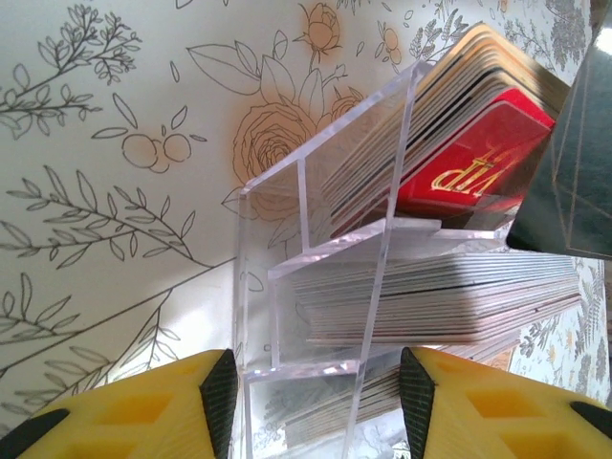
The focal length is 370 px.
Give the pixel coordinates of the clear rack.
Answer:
[326, 277]

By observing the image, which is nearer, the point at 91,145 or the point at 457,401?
the point at 457,401

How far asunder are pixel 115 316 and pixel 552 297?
11.9 cm

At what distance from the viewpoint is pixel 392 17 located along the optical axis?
0.571 feet

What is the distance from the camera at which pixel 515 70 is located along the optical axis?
7.6 cm

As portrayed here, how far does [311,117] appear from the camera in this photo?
14.1 cm

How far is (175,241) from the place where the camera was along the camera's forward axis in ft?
0.353

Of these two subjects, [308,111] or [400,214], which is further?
[308,111]

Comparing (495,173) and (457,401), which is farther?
(495,173)

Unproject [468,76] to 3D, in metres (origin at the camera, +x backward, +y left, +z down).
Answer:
(-0.073, -0.032, -0.031)

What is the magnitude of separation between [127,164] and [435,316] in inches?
3.39

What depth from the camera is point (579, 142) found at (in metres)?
0.074

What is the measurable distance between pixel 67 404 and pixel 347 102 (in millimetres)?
136

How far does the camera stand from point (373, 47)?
165 mm

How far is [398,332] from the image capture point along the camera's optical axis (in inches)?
3.41

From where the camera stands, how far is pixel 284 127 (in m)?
0.133

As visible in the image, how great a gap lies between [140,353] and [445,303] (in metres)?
0.081

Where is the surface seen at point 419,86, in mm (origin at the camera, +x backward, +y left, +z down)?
(-78, -23, -30)
